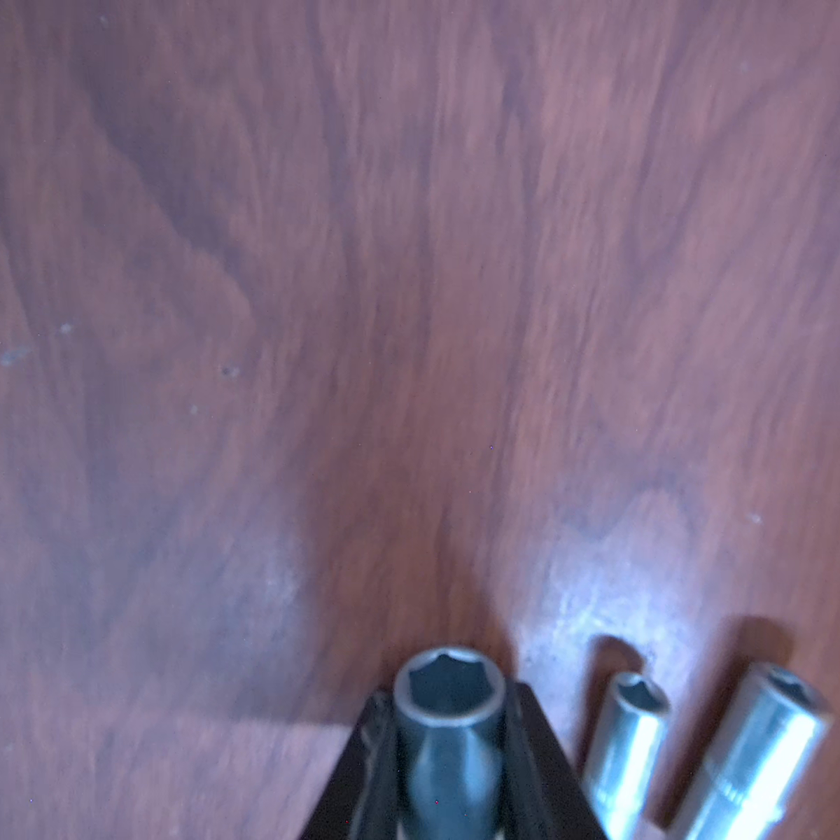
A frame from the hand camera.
> distance from fingertips to the dark socket @ (450, 764)? Give it in centimetres. No need to be exact.
2 centimetres
